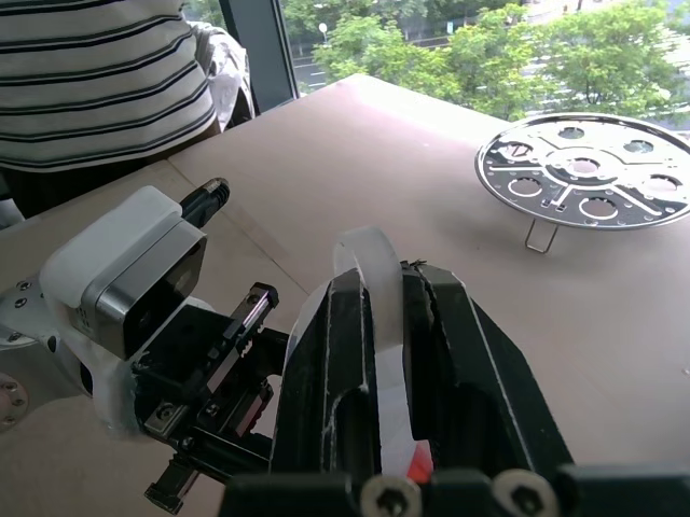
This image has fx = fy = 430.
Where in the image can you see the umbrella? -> not visible
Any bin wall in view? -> no
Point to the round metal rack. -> (582, 172)
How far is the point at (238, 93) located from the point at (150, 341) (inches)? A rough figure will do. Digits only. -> 38
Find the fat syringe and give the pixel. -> fat syringe not visible
